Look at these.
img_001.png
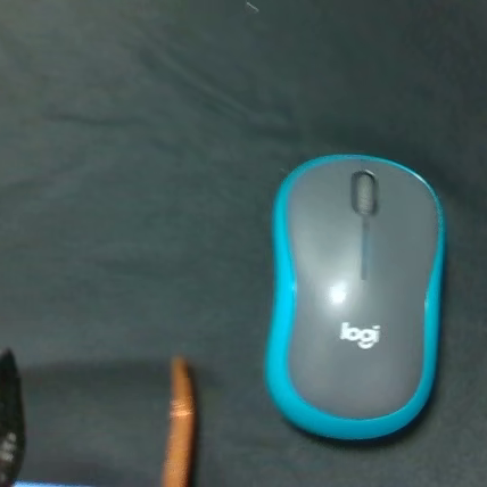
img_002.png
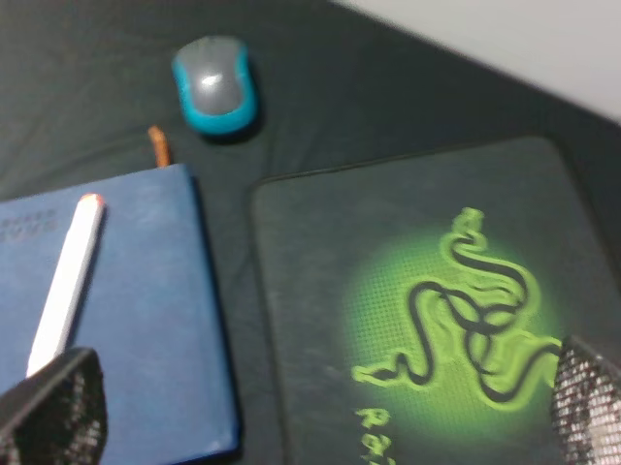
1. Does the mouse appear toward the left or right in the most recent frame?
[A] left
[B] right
A
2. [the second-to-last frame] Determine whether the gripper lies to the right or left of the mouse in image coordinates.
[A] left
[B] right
A
